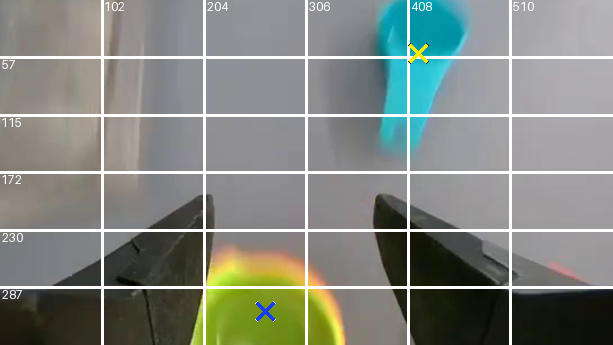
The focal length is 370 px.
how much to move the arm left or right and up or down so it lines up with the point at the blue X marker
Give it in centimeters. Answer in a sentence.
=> Correction is 1.3 cm to the left and 10.2 cm down.
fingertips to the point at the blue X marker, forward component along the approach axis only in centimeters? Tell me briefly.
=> Still 7.0 cm.
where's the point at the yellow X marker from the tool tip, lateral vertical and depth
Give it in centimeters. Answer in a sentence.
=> Head 10.3 cm to the right, 3.0 cm up and 19.1 cm forward.
